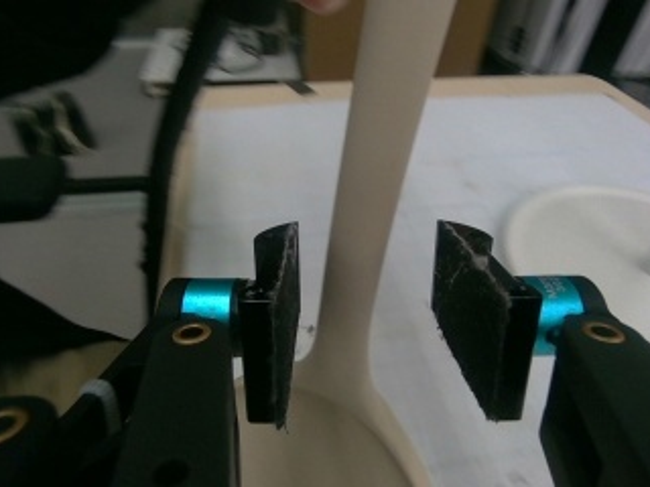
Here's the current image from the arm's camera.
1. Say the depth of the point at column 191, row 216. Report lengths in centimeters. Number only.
34.5
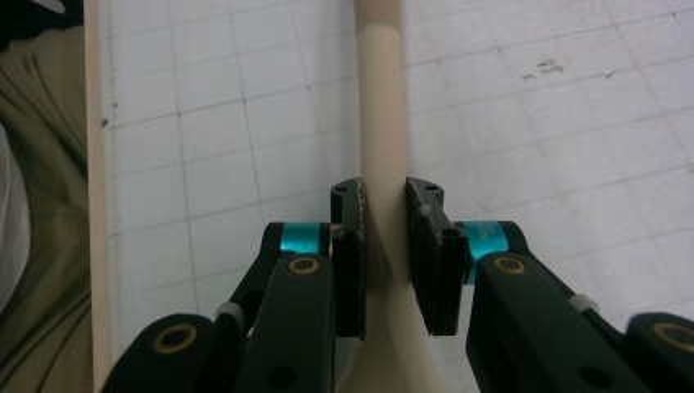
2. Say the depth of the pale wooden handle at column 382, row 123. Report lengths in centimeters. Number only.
10.1
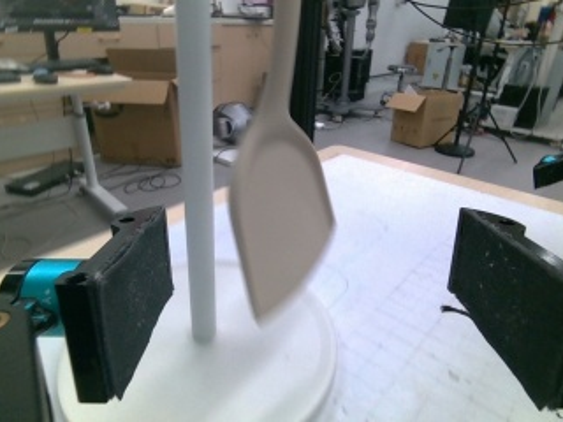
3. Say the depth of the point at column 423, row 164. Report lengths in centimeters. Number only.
254.0
